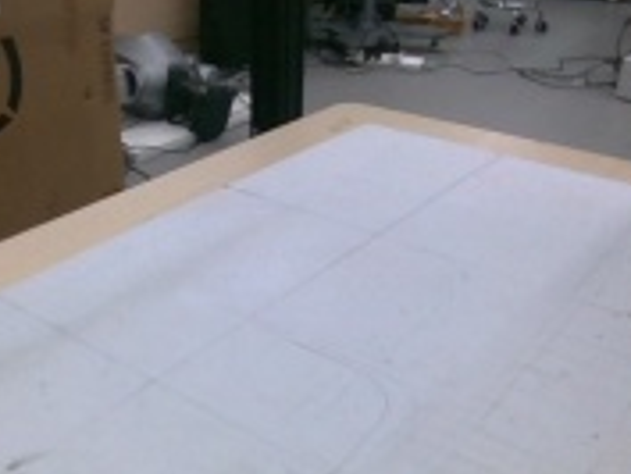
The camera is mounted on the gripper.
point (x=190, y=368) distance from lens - 15in
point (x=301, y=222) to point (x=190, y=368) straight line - 7in
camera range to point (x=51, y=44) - 69in
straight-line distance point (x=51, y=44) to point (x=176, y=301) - 59in
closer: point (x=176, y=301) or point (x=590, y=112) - Point (x=176, y=301)
